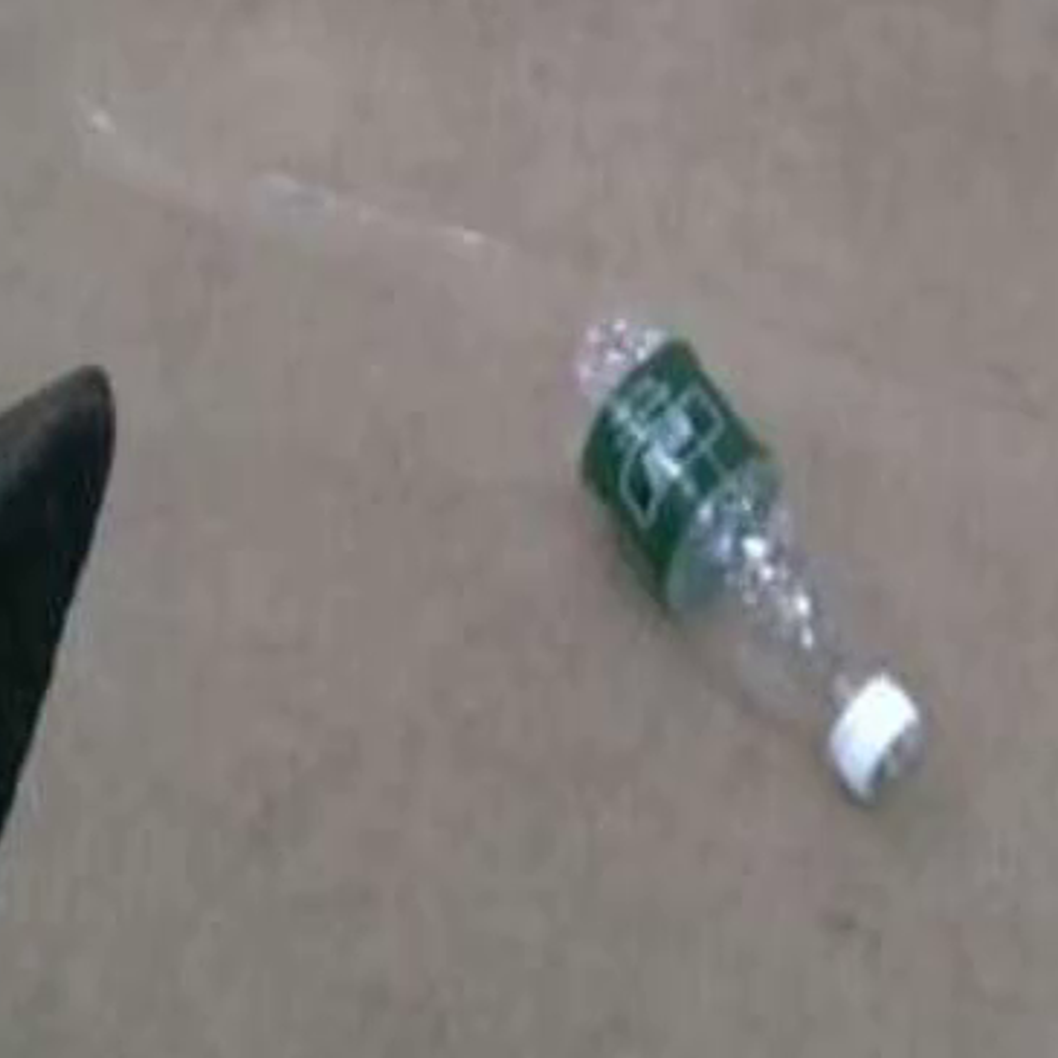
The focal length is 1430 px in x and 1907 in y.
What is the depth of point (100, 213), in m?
0.672
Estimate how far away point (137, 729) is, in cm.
47.4
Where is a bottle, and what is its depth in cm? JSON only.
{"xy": [685, 479], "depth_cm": 51.0}
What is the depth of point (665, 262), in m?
0.709
